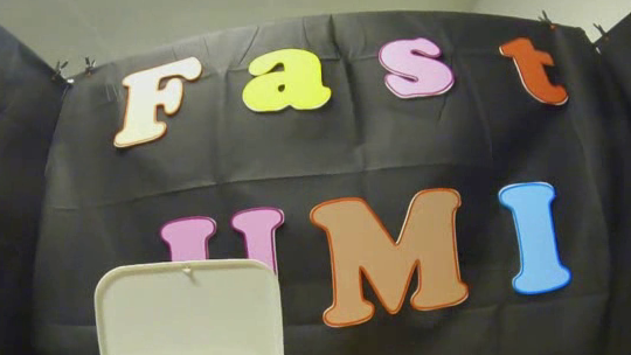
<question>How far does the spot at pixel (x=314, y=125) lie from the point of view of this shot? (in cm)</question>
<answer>86.5 centimeters.</answer>
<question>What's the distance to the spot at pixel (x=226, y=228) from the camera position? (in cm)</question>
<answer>79.0 centimeters.</answer>
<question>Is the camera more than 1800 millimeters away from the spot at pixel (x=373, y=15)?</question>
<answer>No.</answer>
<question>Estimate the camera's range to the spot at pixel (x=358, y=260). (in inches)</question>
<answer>28.7 inches.</answer>
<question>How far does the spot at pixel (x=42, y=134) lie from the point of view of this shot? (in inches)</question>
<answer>33.8 inches.</answer>
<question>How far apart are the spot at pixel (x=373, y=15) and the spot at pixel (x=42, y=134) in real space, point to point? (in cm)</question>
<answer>101.7 centimeters.</answer>
